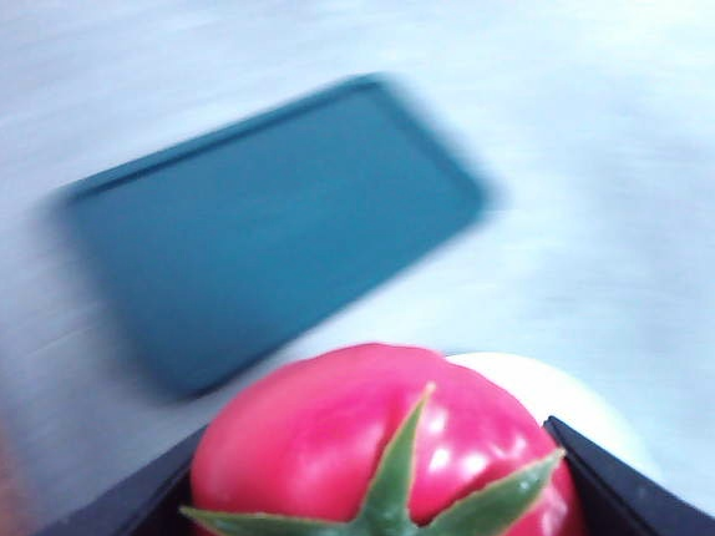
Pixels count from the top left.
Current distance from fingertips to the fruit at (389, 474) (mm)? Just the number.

32

